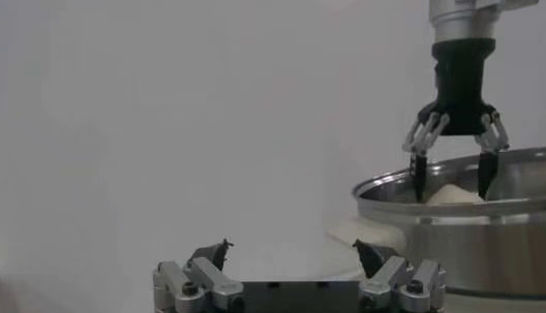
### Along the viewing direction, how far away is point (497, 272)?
24.2 cm

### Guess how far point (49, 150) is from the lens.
62.3 cm

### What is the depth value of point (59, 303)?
63.7 cm

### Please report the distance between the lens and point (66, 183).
63.0 cm

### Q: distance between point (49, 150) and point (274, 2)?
50.8 cm

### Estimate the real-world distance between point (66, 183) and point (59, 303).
23.2 cm

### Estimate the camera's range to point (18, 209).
62.0 cm

